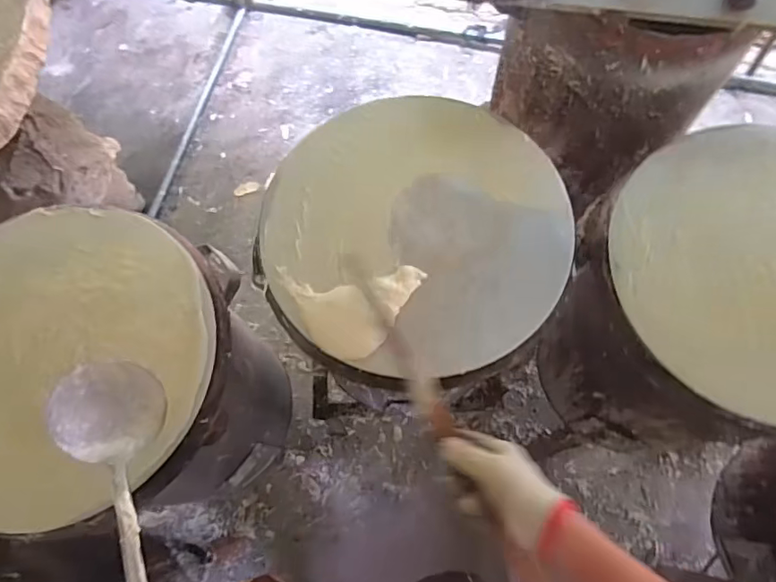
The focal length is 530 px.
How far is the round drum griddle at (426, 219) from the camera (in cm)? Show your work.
Edges: (253, 248), (574, 248)
Actual size ≈ 40.5 cm
Apparent size = 574 - 253 = 321 px
Depth = focal length · actual size / apparent size = 530 · 40.5 / 321 = 66.9 cm
